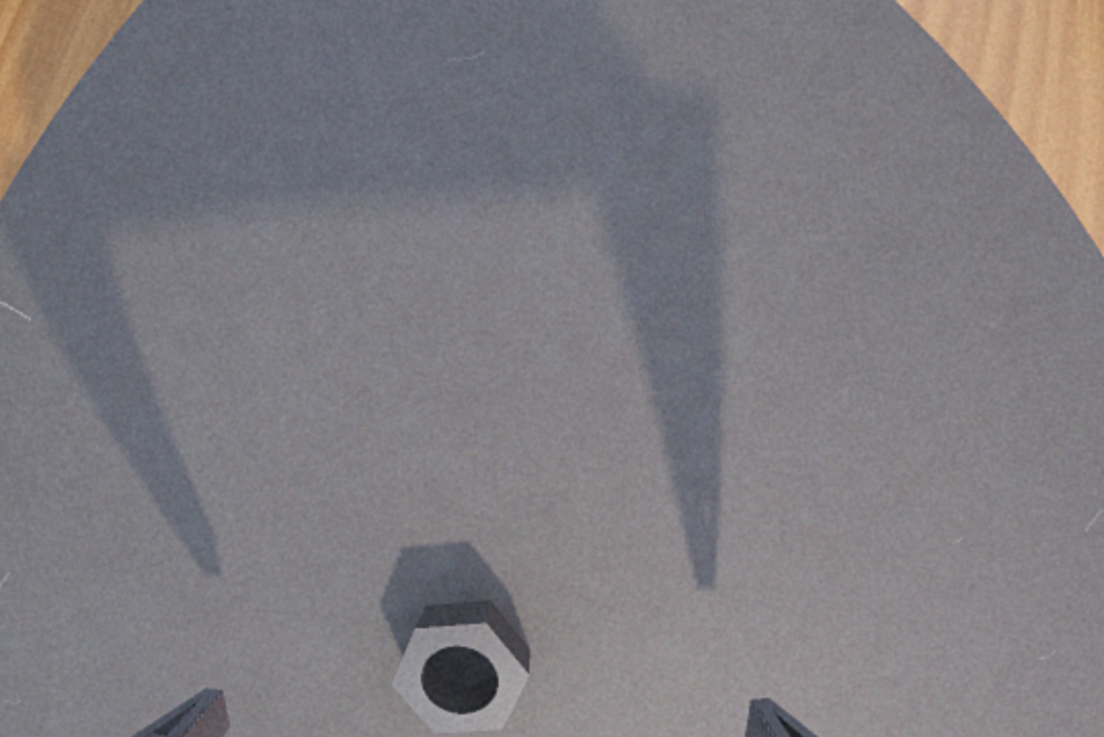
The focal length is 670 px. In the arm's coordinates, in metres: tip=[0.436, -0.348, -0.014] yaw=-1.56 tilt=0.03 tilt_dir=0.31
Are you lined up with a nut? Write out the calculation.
Nut: at (452, 696)
Where the gripper would land: (488, 669)
Offset right in the picture ≈ -0.008 m
Offset up in the picture ≈ -0.004 m
Picture right, in the arm's axes = (cos(yaw), sin(yaw)) = (cos(-1.56), sin(-1.56)) = (0.011, -1.000)
Picture up, in the arm's axes = (-sin(yaw), cos(yaw)) = (1.000, 0.011)
Move = offset right × picture right + offset up × picture up = -0.008 × (0.011, -1.000) + (-0.004) × (1.000, 0.011) = (-0.004, 0.008) m
Target = tip + move = (0.436, -0.348) + (-0.004, 0.008) = (0.432, -0.340) m
Distance to move = √((-0.004)² + 0.008²) = 0.009 m
Lined up (within 0.02 m)? 0.009 < 0.02, so yes
